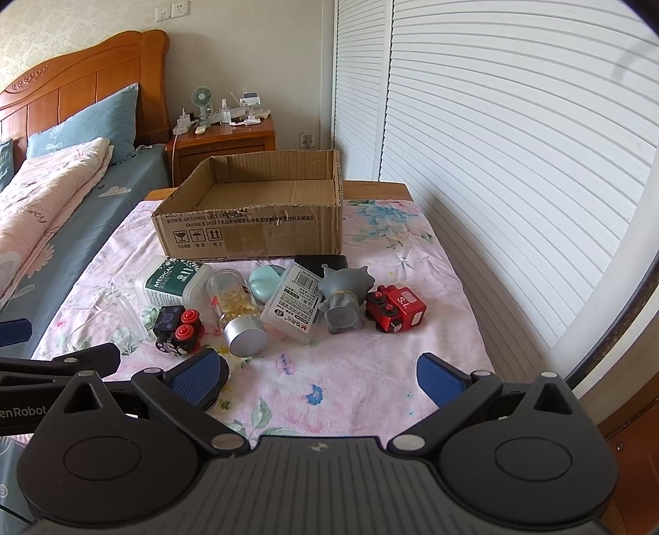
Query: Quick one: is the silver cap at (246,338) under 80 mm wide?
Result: Yes.
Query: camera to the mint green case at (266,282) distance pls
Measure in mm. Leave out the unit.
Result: 342
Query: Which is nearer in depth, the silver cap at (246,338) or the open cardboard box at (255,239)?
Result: silver cap
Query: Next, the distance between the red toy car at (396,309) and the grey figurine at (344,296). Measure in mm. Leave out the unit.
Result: 57
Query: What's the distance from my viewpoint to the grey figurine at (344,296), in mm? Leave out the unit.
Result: 292
